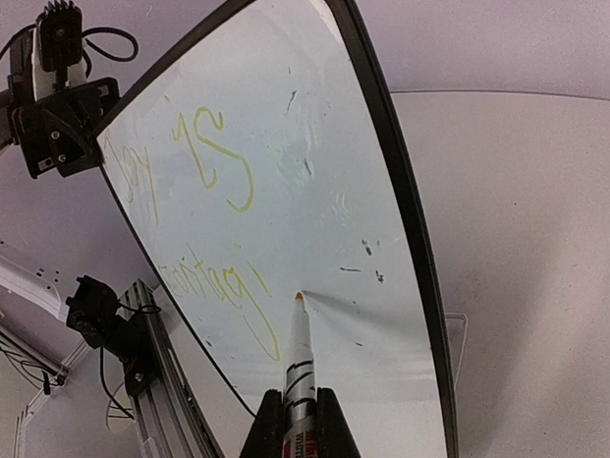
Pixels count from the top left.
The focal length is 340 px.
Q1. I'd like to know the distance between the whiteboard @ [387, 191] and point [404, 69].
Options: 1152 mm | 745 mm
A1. 745 mm

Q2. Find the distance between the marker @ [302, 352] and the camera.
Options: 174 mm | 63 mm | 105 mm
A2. 105 mm

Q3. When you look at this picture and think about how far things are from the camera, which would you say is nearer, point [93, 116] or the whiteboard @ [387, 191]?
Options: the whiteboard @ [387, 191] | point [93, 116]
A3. the whiteboard @ [387, 191]

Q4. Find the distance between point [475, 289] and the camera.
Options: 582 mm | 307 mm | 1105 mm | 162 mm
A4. 307 mm

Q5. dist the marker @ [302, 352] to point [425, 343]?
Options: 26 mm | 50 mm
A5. 50 mm

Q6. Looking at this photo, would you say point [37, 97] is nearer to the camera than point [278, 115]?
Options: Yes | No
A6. No

